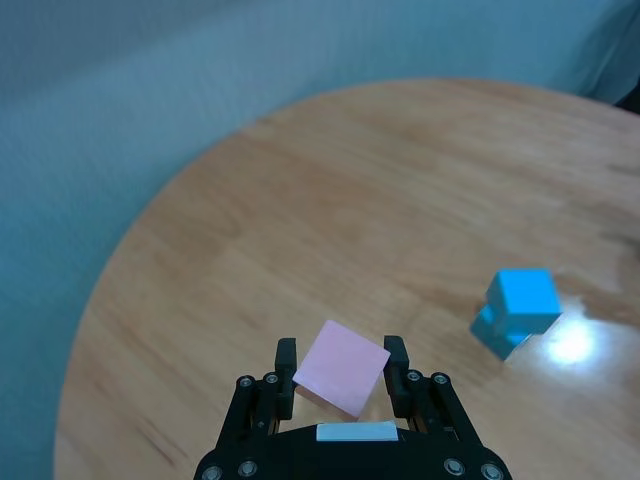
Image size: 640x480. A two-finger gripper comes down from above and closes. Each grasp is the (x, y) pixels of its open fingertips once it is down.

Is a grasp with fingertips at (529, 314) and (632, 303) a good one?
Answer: No

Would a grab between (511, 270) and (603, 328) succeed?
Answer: No

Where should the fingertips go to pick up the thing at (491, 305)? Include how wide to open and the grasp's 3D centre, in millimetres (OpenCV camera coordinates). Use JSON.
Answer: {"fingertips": [[465, 290], [557, 348]], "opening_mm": 63, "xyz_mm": [126, 48, 253]}

